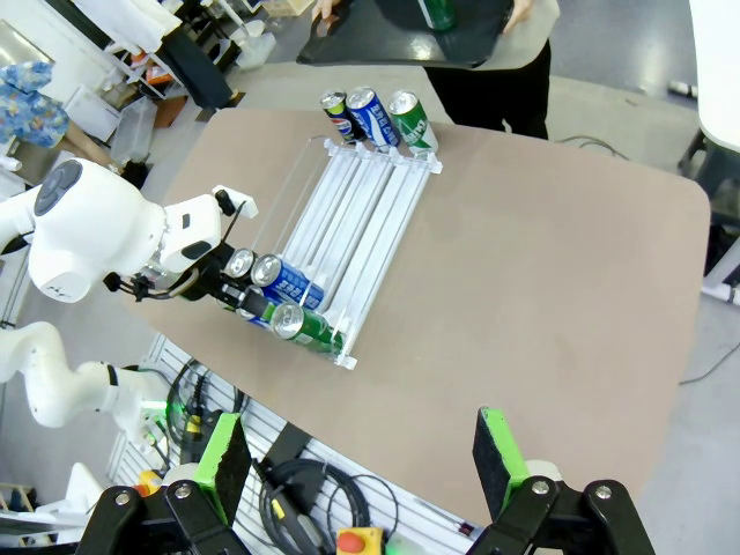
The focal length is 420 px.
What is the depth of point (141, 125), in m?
2.708
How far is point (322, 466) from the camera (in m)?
0.754
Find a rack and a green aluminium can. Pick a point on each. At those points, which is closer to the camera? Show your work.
Rack: pixel (342, 220), depth: about 74.4 cm
Green aluminium can: pixel (296, 324), depth: about 54.7 cm
Comparison: 54.7 < 74.4
Closer to the camera: green aluminium can
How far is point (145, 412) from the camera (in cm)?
88.8
